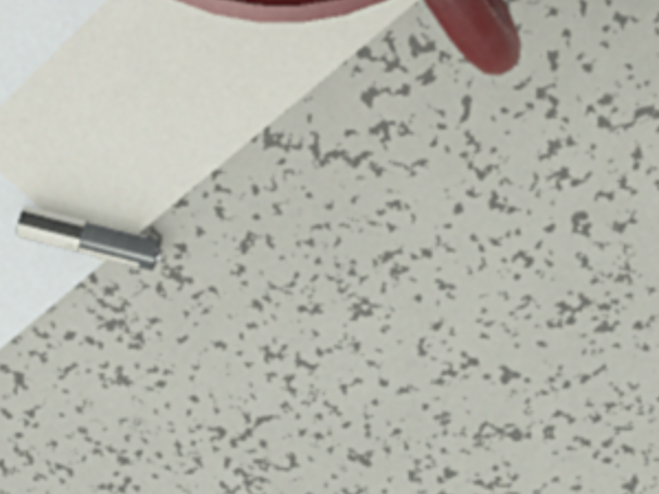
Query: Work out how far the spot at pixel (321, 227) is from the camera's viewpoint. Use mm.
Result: 324 mm
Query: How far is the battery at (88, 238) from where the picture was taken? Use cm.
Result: 31.7 cm
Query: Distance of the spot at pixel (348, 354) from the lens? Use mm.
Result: 348 mm
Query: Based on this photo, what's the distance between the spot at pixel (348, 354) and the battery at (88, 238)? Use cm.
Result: 9.7 cm
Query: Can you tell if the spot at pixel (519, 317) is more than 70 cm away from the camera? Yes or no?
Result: no
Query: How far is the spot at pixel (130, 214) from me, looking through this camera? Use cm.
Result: 32.3 cm
